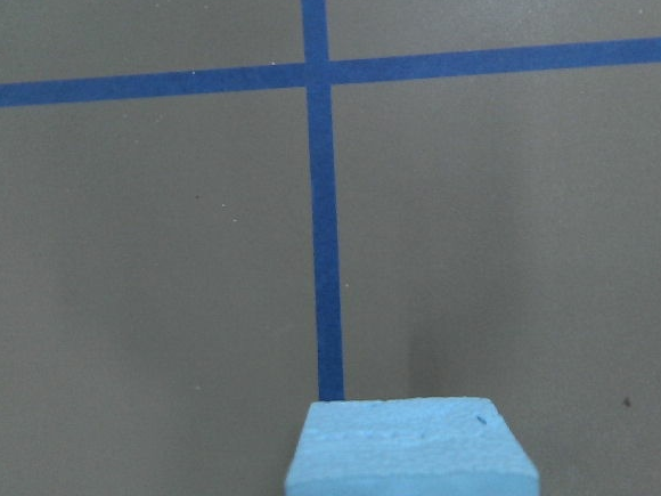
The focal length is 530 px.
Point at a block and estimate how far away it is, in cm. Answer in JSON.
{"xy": [425, 445], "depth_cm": 12.5}
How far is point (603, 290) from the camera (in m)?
0.199
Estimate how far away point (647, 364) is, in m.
0.196
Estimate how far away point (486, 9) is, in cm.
20.7
